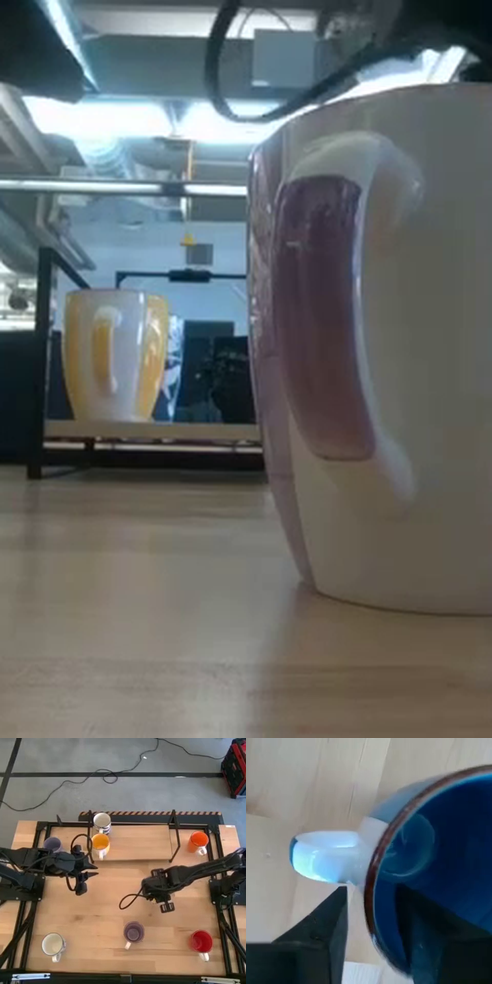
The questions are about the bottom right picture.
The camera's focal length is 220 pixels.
The arm's lateral step to align the jaws with the blue mug near x=457, y=868 is 2.3 inches right.
The forward distance from the fingertips along the approach axis to the blue mug near x=457, y=868 is 1.4 inches.
